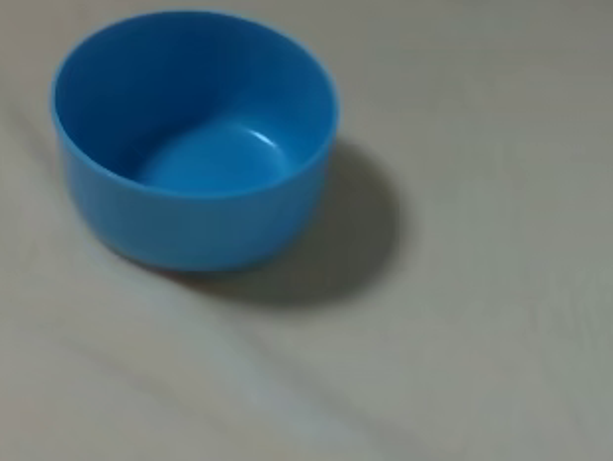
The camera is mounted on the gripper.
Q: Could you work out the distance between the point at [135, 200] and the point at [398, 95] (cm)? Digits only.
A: 17
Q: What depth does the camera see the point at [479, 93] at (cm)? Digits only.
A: 59
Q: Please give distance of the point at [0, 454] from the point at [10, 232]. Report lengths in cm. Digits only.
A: 10
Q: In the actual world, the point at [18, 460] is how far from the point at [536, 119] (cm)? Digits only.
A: 29
